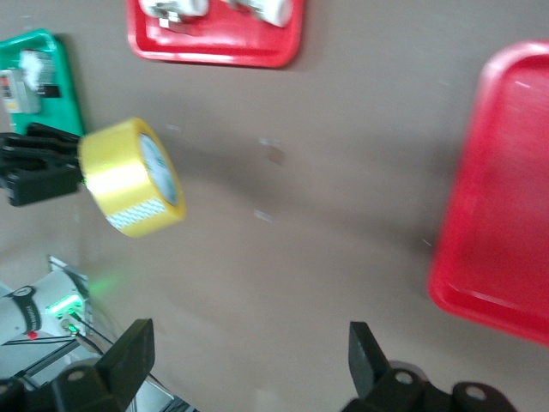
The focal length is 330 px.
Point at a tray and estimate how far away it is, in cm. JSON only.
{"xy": [502, 207], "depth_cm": 40.4}
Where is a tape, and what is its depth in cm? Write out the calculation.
Position in the image: (131, 179)
Endpoints: (110, 126), (152, 232)
Size in pixels = √((152 - 110)² + (232 - 126)²) = 114 px
Actual size ≈ 9.2 cm
Depth = focal length · actual size / size in pixels = 330 · 9.2 / 114 = 26.6 cm
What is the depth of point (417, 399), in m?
0.10
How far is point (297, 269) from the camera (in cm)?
58.5
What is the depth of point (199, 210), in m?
0.66
